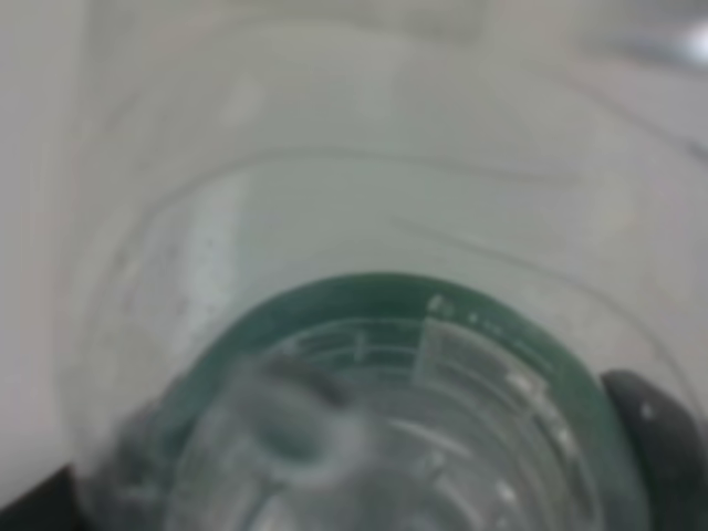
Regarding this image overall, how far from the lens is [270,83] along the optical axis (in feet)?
0.85

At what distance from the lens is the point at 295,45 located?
26.3 centimetres

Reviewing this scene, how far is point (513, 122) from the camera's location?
0.27m

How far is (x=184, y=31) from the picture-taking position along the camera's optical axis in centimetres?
25.9

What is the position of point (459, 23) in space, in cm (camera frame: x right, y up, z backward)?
(4.3, 9.6, -27.4)

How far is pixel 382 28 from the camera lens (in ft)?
0.88

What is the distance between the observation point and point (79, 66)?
0.24 metres

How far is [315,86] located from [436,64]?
4.9 cm

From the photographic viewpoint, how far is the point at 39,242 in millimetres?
183

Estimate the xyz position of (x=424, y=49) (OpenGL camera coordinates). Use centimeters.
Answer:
(2.8, 8.4, -26.9)

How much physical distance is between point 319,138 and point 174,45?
6.5 centimetres

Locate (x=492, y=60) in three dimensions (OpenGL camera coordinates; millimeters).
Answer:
(56, 81, -272)

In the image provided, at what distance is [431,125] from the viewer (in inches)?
10.43

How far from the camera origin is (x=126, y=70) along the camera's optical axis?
24.7 cm

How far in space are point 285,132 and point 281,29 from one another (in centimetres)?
4.3

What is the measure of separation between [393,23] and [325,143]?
2.28 inches
